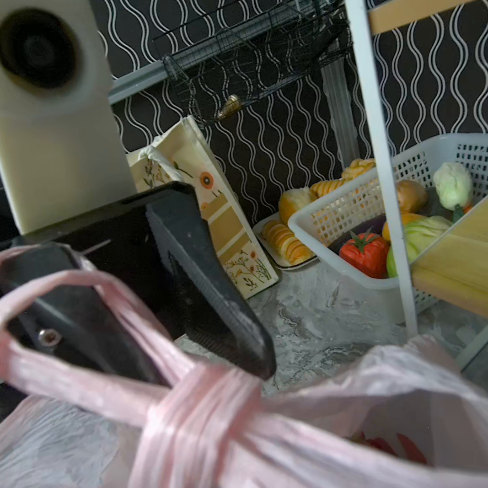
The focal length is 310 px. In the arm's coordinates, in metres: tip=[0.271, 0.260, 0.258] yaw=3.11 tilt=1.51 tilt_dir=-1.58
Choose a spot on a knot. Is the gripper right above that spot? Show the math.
Knot: at (194, 420)
Going straight down, the gripper lands at: (250, 438)
Error right in the image ≈ -0.004 m
Error up in the image ≈ -0.011 m, after correcting for the viewing angle (in raw pixels, the point is above the landing spot)
Image right, in the arm's axes = (cos(yaw), sin(yaw)) = (cos(3.11), sin(3.11)) = (-1.000, 0.032)
Image up, in the arm's axes = (-sin(yaw), cos(yaw)) = (-0.032, -1.000)
Move = error right * image right + error up * image up = -0.004 * (-1.000, 0.032) + (-0.011) * (-0.032, -1.000) = (0.004, 0.011) m
Target = tip + move = (0.271, 0.260) + (0.004, 0.011) = (0.275, 0.271) m
Distance to move = sqrt(0.004^2 + 0.011^2) = 0.012 m
Lined up (within 0.02 m)? 0.012 < 0.02, so yes
